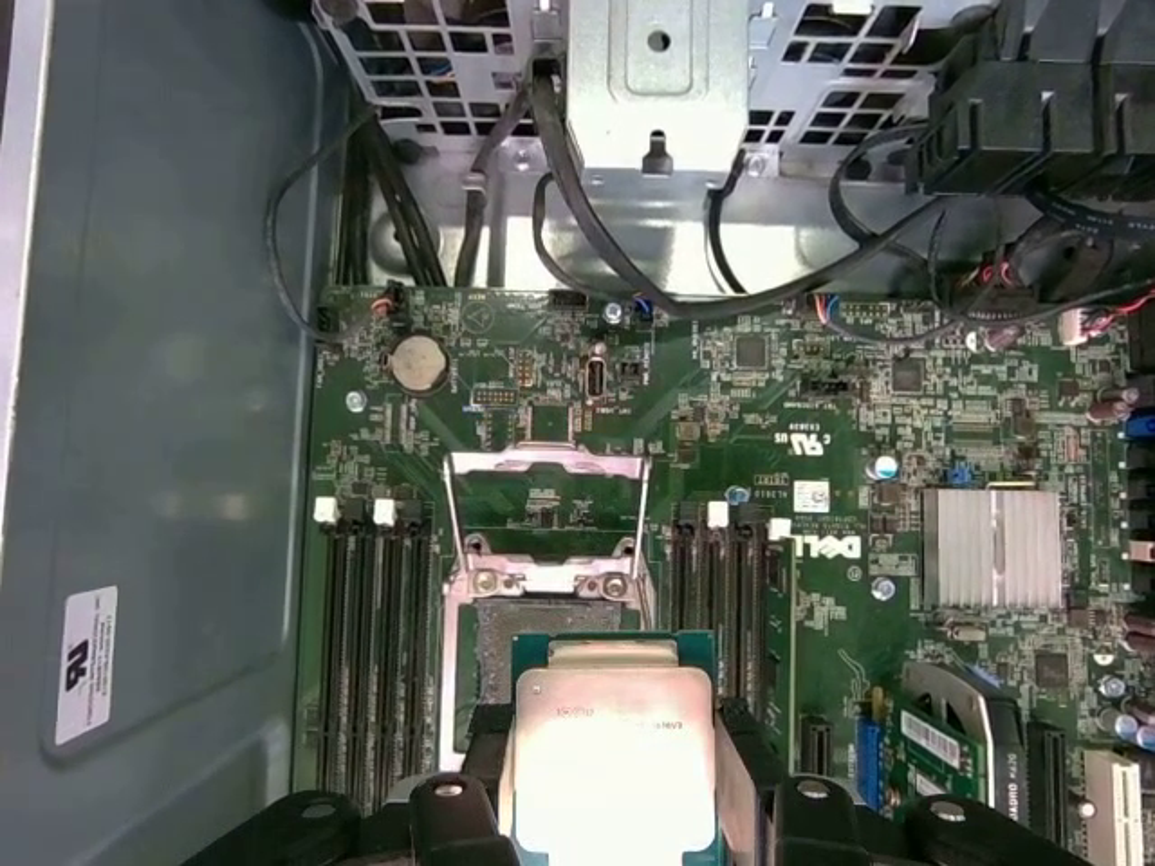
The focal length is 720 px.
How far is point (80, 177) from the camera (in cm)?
14.2
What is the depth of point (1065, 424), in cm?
26.3
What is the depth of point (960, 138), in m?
0.20
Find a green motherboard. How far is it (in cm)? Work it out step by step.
Pixel: (791, 442)
Endpoints: (306, 548), (1122, 550)
Size in the image = √((1122 - 306)² + (550 - 548)²) = 816 px
Real size ≈ 29.7 cm
Depth = focal length · real size / size in the image = 720 · 29.7 / 816 = 26.2 cm
